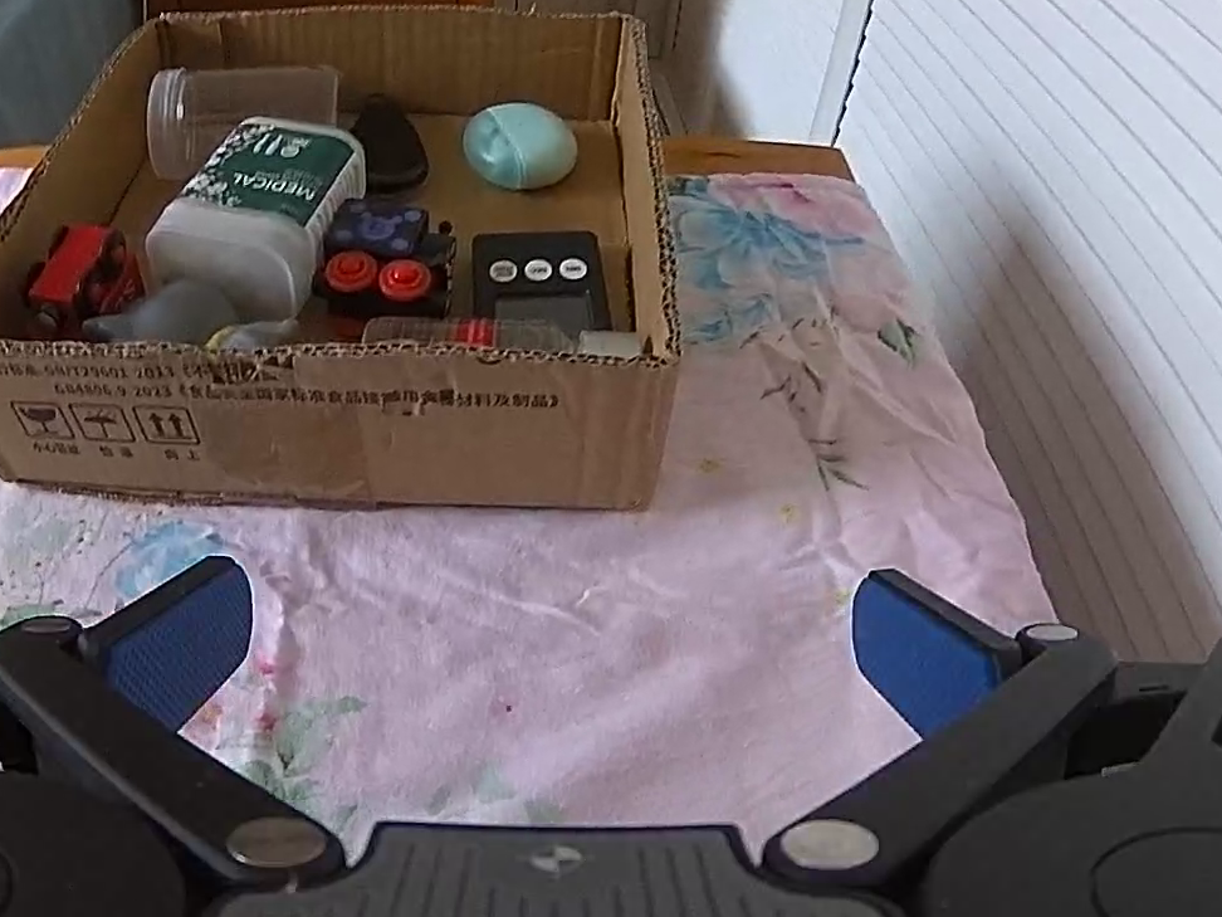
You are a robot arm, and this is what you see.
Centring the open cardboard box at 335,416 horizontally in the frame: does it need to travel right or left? right
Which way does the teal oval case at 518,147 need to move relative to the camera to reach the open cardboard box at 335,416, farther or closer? closer
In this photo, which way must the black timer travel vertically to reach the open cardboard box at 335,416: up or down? down
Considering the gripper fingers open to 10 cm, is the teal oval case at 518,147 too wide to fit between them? no
